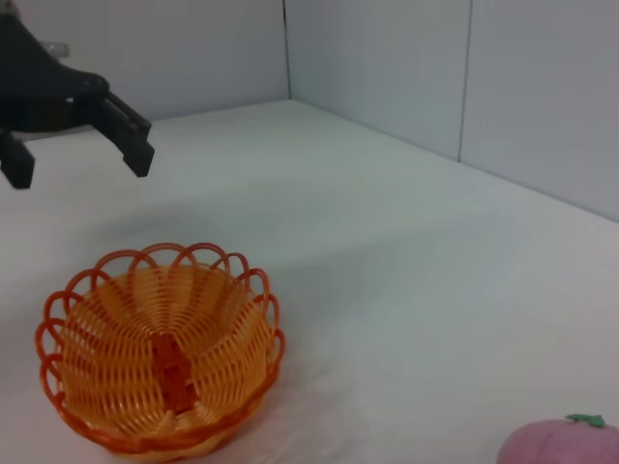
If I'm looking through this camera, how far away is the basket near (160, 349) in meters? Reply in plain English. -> Around 0.342 m.
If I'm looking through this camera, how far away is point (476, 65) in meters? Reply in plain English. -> Around 0.571 m.
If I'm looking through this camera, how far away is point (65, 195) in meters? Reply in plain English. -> Around 0.595 m.
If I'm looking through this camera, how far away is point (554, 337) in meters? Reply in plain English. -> Around 0.347 m.
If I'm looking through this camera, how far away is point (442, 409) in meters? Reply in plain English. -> Around 0.298 m.
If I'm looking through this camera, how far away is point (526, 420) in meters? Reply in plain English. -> Around 0.290 m.
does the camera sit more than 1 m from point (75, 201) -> No.
